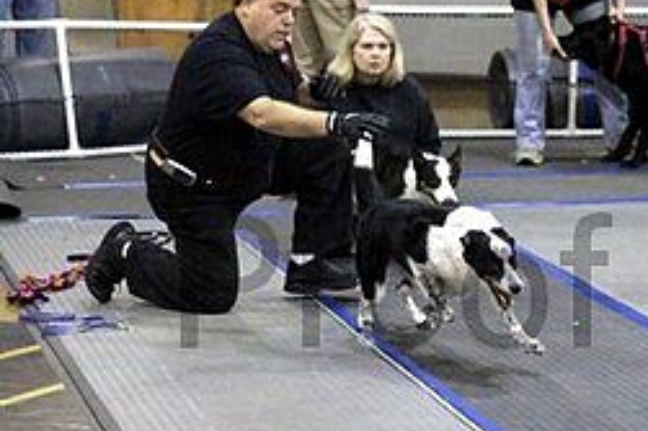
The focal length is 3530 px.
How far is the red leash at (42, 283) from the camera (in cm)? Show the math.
Edge pixels: (5, 297), (84, 273)
True size ≈ 25.3 cm
Size in pixels = √((84 - 5)² + (297 - 273)²) = 83 px
Distance from the camera = focal length · true size / size in pixels = 3530 · 25.3 / 83 = 1076.0 cm
